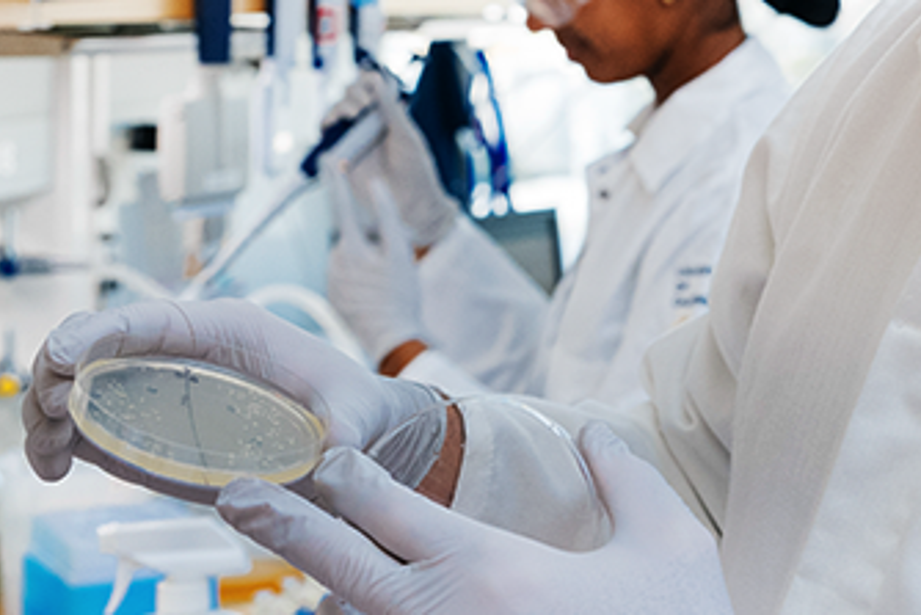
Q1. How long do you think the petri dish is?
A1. approx. 0.093 m

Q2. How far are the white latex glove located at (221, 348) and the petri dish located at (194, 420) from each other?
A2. approx. 0.030 m

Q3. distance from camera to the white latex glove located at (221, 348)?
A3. approx. 0.801 m

